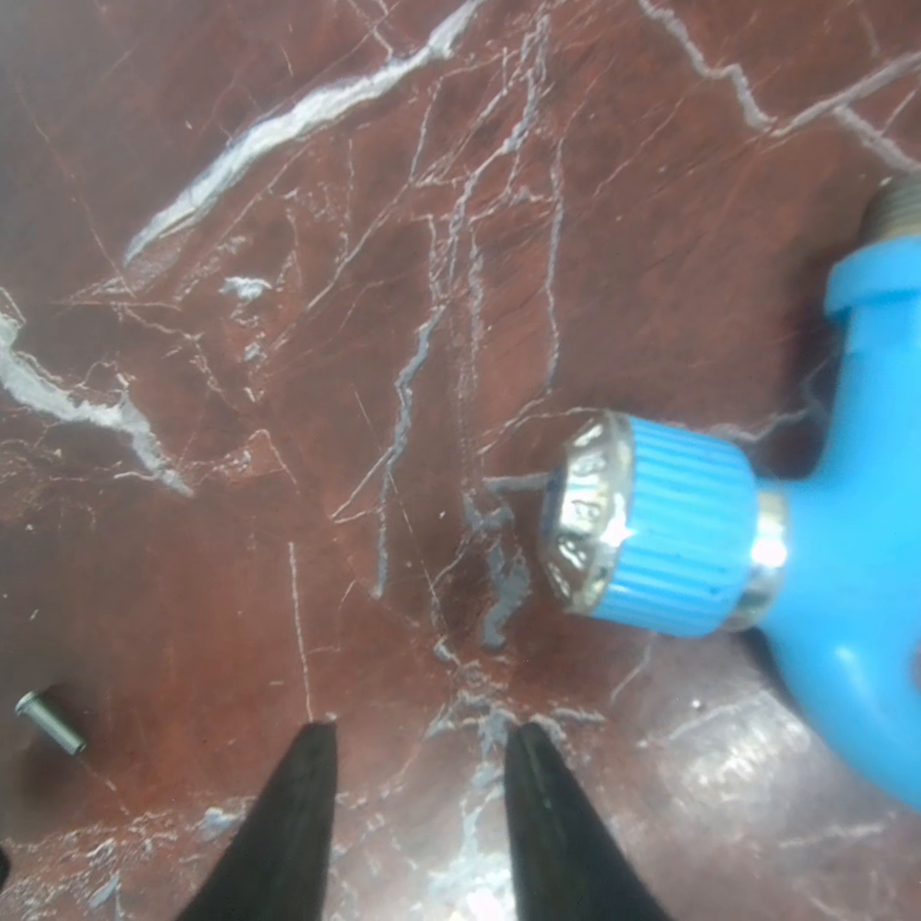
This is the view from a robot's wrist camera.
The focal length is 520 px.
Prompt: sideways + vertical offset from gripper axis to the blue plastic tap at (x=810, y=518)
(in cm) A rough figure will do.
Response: right: 7 cm, then up: 4 cm

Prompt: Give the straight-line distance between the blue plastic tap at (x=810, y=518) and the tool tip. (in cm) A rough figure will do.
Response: 8 cm

